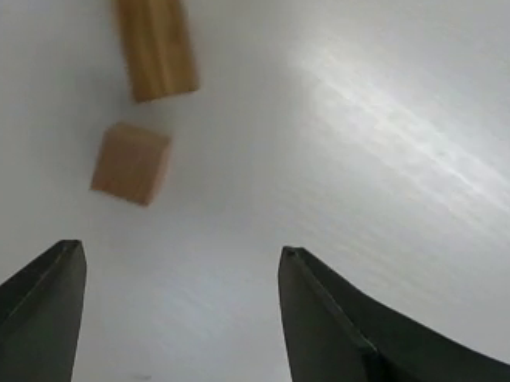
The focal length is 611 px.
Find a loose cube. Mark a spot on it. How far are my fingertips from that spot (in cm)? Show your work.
Where the fingertips would meet: pixel (175, 261), depth ~ 14.9 cm
Loose cube: pixel (132, 164), depth ~ 28.1 cm
Forward = object depth - fingertip depth = 28.1 - 14.9 = 13.2 cm
Right of the fingertips ~ -2.3 cm
Down from the fingertips ~ -2.5 cm
Distance = sqrt(forward**2 + right**2 + down**2) = sqrt(13.2**2 + (-2.3)**2 + (-2.5)**2) = 13.6 cm
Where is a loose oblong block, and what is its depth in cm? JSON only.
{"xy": [152, 30], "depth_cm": 26.8}
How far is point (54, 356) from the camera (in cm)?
11.5
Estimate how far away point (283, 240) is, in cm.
30.8
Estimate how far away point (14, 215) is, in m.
0.323
